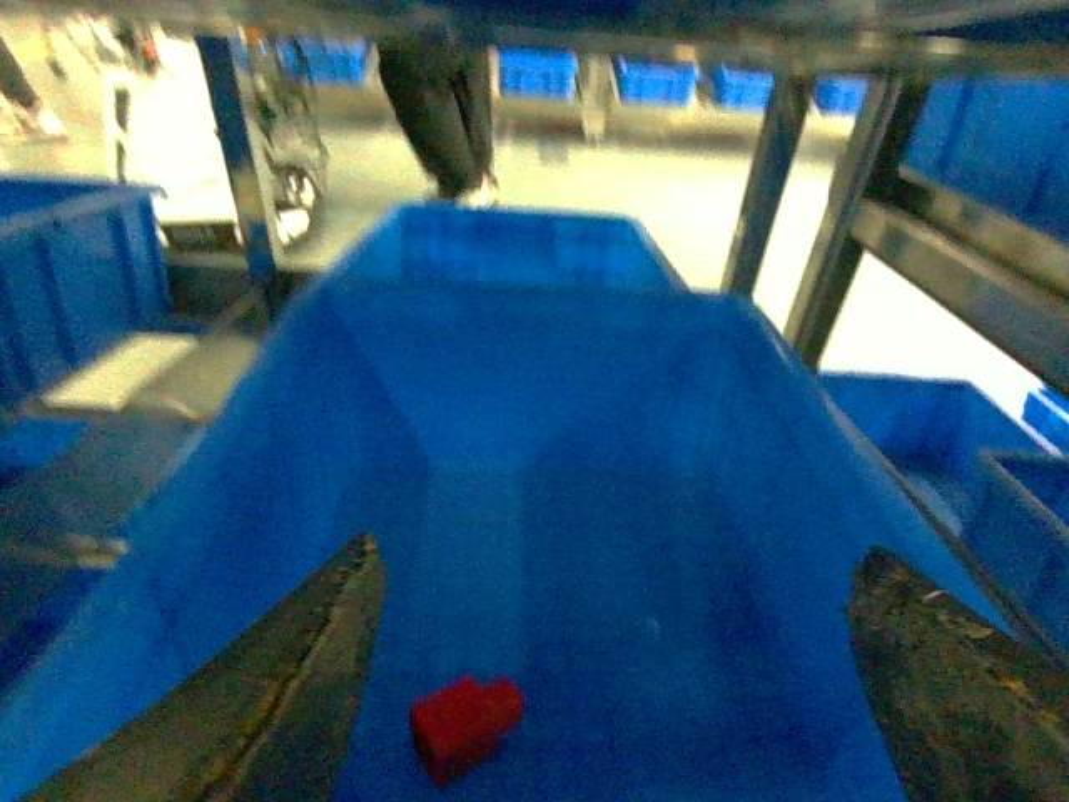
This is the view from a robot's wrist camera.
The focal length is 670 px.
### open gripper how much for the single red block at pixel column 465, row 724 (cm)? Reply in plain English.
Around 5.8 centimeters, I'd say.

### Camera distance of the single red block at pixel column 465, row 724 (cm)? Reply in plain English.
Around 33.4 centimeters.

